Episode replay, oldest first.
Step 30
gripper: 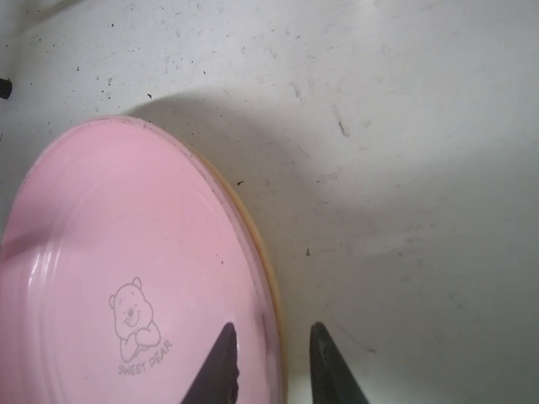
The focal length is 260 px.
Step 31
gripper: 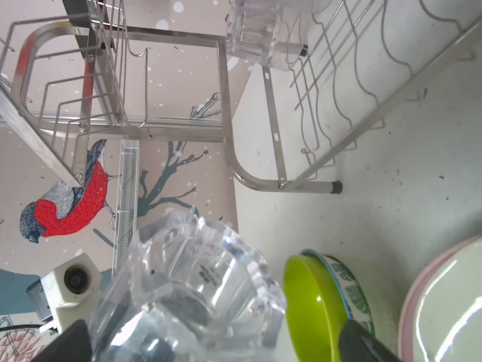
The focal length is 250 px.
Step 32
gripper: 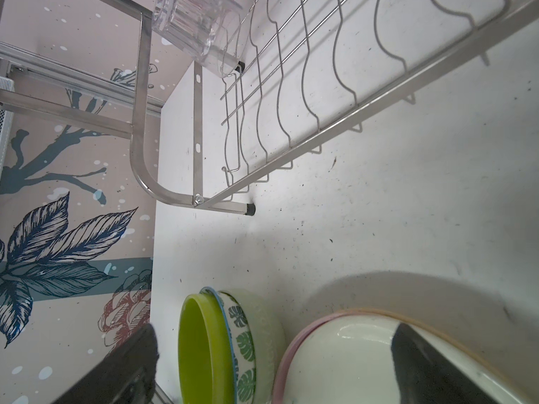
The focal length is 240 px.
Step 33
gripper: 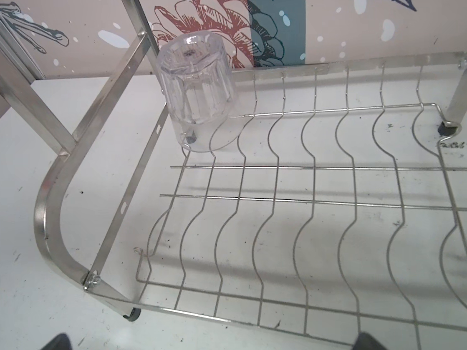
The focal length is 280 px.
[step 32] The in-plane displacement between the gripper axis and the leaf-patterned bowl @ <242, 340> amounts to 3 centimetres to the left and 10 centimetres down.
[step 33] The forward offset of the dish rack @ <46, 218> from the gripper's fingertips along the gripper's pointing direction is 10 centimetres.
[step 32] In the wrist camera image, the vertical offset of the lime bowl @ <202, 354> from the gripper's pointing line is 18 centimetres down.
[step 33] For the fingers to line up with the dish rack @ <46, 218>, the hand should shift 11 centimetres to the left.
